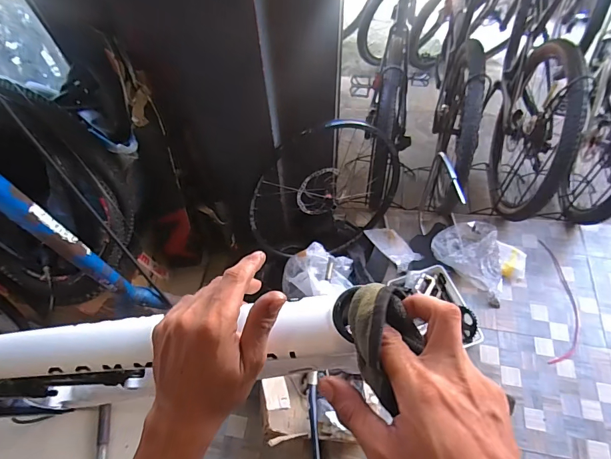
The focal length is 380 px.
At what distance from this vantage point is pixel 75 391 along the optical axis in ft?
1.917

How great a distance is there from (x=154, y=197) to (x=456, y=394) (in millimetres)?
1173

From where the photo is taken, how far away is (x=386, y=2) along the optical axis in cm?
242.1

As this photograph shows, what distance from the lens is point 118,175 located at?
109.0 centimetres

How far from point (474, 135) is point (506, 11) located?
1.321 metres

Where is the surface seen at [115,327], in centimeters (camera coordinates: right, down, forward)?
(-18.3, 9.4, 37.3)

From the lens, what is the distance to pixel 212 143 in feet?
3.953

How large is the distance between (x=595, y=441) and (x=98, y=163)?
5.812 feet

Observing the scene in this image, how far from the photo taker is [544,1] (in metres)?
1.604

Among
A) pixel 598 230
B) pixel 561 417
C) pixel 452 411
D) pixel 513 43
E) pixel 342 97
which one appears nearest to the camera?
pixel 452 411

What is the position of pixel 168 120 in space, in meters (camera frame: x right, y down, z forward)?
(-0.397, -0.316, 1.118)

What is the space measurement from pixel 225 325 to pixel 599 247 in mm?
1879

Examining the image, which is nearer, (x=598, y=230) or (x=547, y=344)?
(x=547, y=344)

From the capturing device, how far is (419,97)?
7.090 feet

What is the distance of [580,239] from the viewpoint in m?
1.651

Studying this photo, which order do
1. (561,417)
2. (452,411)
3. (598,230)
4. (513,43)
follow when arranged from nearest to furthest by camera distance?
1. (452,411)
2. (561,417)
3. (598,230)
4. (513,43)

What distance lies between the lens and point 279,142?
3.860 ft

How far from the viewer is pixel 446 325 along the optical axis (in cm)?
26.7

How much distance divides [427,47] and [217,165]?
186.5cm

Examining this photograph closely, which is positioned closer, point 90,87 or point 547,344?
point 90,87

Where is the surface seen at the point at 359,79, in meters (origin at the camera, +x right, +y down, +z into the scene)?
(0.262, -0.724, 1.847)

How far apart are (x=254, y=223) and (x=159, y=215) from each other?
0.325m

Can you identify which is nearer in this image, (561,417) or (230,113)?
(230,113)
